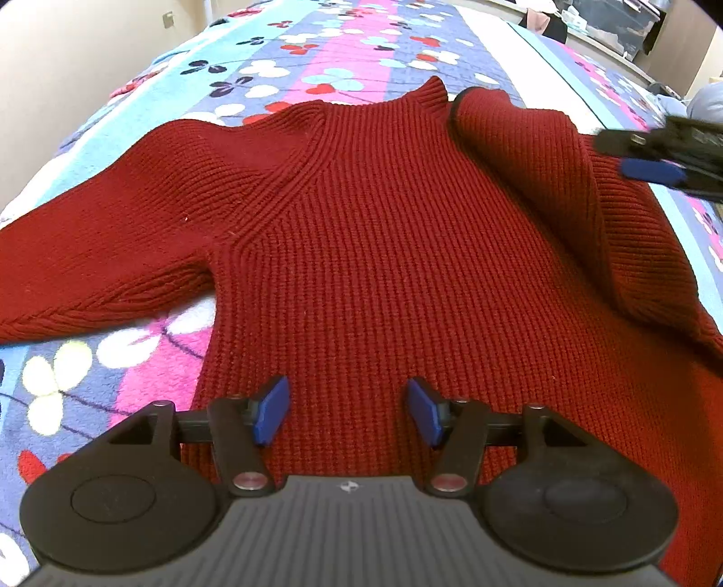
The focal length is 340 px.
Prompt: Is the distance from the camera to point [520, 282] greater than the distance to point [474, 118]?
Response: no

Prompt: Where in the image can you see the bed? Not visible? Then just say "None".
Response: [149, 356]

